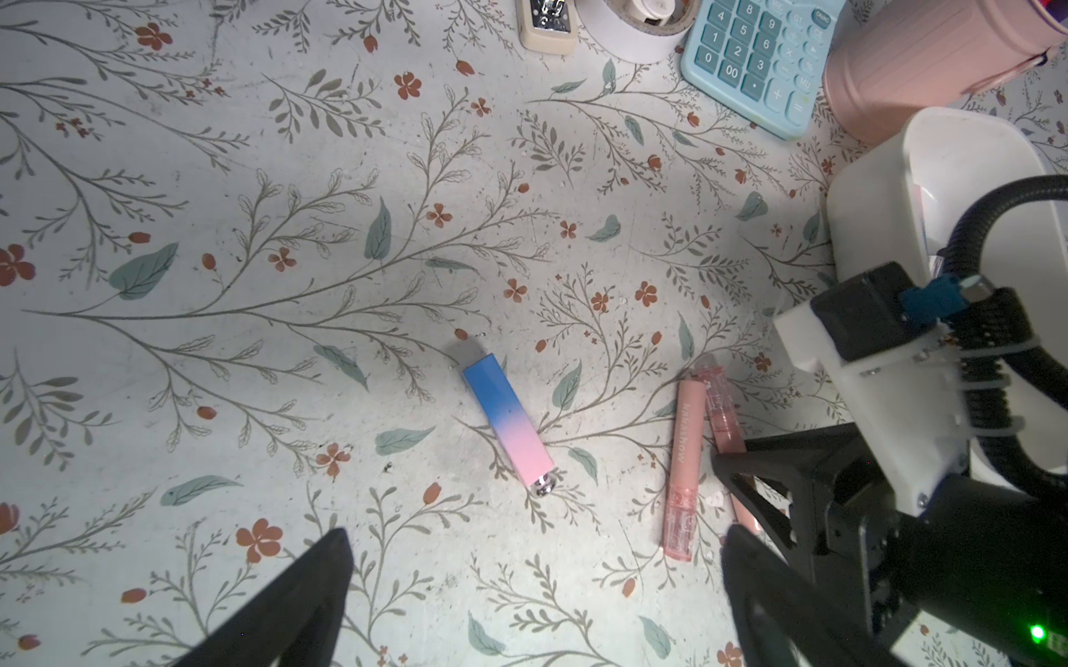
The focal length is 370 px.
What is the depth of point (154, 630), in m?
0.168
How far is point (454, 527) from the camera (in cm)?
20.6
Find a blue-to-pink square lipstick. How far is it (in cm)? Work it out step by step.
Position in the image: (508, 424)
Edge pixels: (476, 362), (548, 490)
Span in pixels = √((548 - 476)² + (490 - 362)²) = 147 px
True span ≈ 7.8 cm
Distance from the camera = focal length × true span / span in pixels = 370 × 7.8 / 147 = 19.6 cm
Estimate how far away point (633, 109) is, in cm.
27.3
